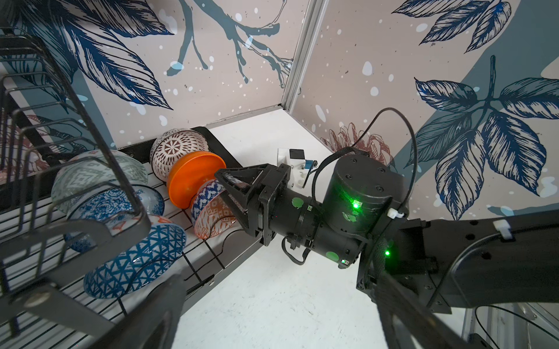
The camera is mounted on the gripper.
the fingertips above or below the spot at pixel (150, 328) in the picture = above
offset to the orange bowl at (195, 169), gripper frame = 147 mm to the left; 70 mm down; 260 mm forward
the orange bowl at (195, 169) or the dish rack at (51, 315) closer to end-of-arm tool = dish rack
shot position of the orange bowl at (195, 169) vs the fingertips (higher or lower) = higher
